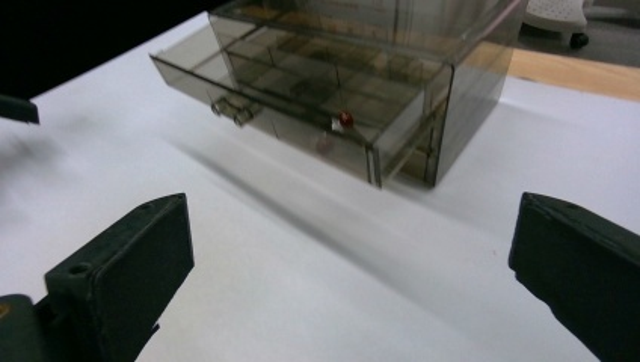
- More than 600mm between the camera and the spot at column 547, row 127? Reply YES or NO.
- NO
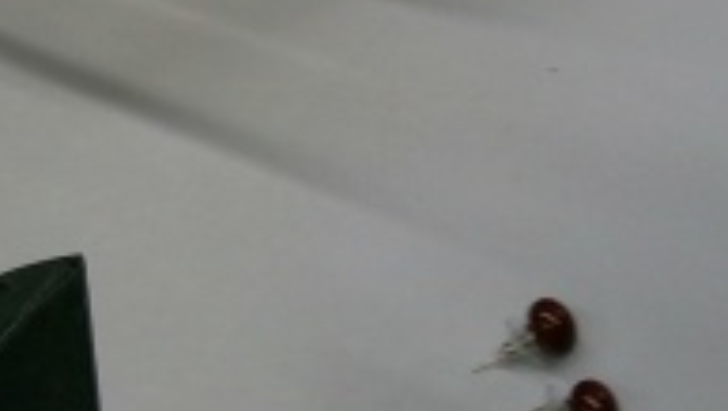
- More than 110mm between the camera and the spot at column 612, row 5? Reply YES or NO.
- YES
